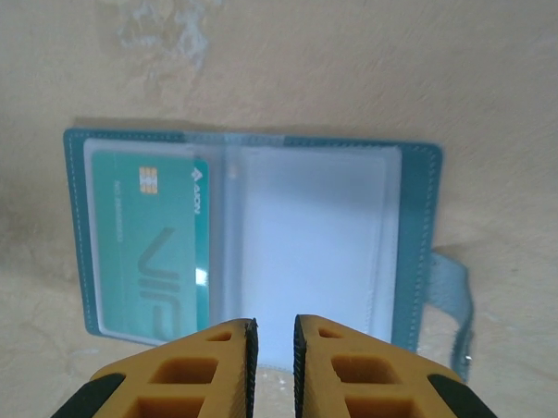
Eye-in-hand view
**I want to know how far the teal credit card near (151, 251) is from the camera.**
About 0.160 m from the camera.

**Tell me how far into the scene the point at (57, 352) sits, measured from the camera.**
About 0.199 m from the camera.

**I need to know which of the point at (131, 105) and the point at (482, 155) is farther from the camera.**
the point at (131, 105)

**Checking: how far is the point at (378, 92) from the teal credit card near (151, 251)?**
0.115 m

**Depth reading at the point at (170, 338)?**
Its depth is about 0.170 m.

